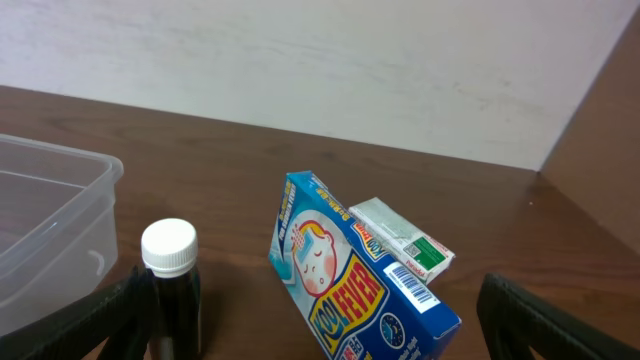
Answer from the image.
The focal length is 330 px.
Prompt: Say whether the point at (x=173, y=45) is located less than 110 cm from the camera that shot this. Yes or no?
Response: Yes

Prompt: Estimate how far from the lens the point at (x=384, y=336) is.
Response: 20.1 cm

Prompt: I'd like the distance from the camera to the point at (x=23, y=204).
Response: 29.8 cm

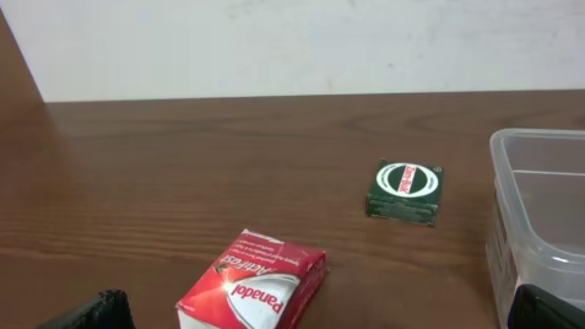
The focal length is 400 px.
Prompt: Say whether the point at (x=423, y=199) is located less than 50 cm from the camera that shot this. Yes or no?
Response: Yes

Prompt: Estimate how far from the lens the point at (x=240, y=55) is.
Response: 60.8 cm

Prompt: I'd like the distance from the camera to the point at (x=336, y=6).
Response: 54.5 cm

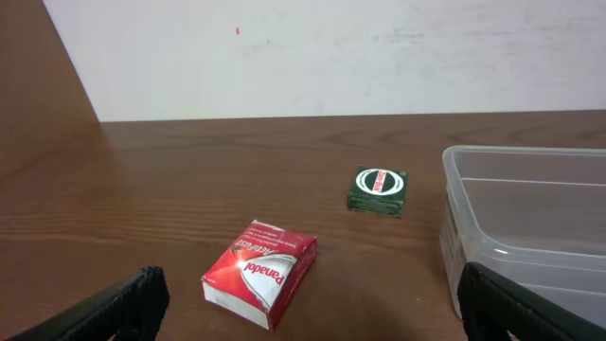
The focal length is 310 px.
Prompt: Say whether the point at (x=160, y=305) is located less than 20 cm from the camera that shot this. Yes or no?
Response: Yes

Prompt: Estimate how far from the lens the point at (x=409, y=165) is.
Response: 44.5 cm

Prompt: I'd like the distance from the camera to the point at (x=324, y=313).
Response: 26.2 cm

